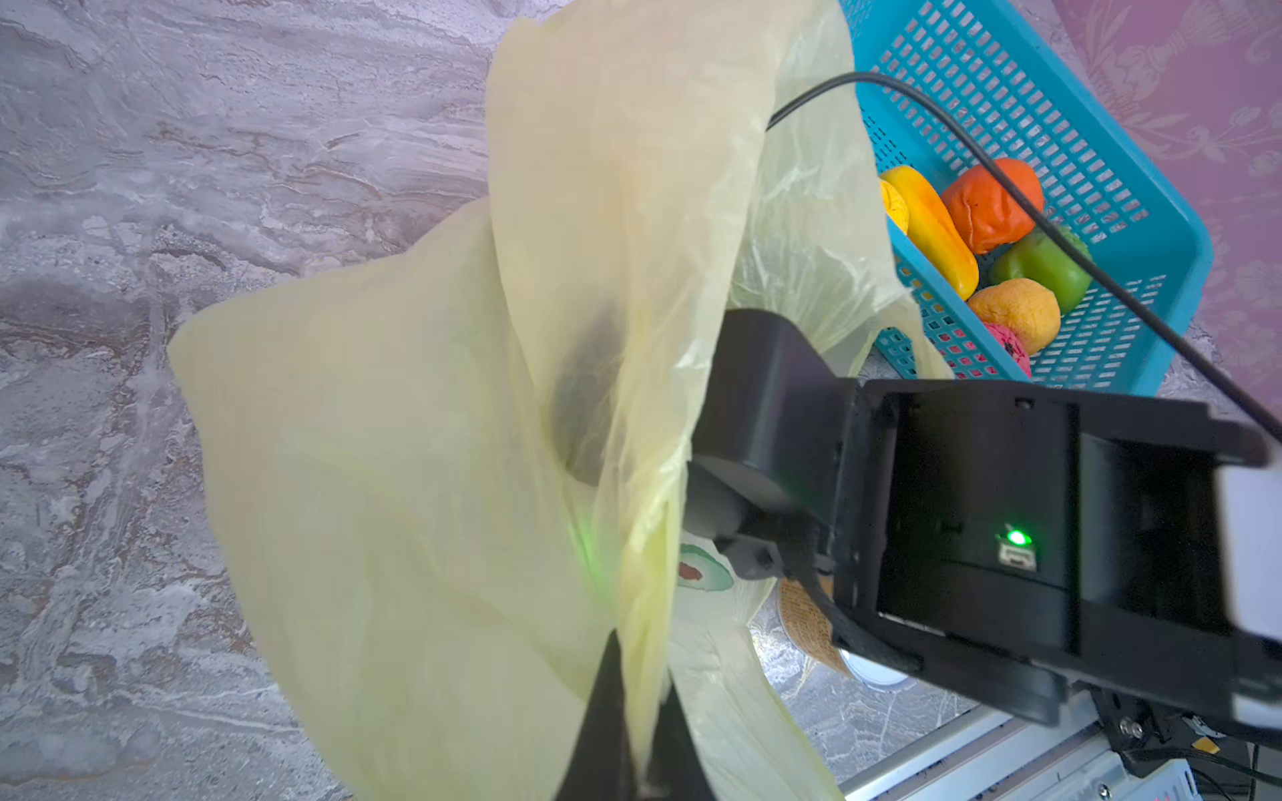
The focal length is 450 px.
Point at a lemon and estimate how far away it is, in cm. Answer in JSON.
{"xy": [1017, 304], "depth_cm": 36.1}
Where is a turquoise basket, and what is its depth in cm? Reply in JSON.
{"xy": [963, 48], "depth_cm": 38.9}
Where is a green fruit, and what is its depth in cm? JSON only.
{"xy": [1035, 259], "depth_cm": 38.4}
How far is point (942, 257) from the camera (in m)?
0.368
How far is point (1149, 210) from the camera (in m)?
0.369
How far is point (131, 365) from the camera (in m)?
0.262
